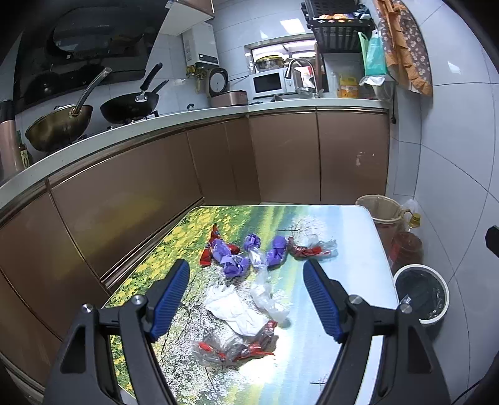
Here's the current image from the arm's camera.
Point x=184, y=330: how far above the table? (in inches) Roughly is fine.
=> 0
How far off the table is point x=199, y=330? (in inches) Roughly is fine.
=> 0
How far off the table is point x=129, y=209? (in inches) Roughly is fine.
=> 4
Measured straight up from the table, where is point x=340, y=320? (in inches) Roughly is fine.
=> 8
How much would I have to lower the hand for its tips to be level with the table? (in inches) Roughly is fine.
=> 8
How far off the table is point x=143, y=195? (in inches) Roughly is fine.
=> 5
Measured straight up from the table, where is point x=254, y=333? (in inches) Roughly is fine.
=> 1
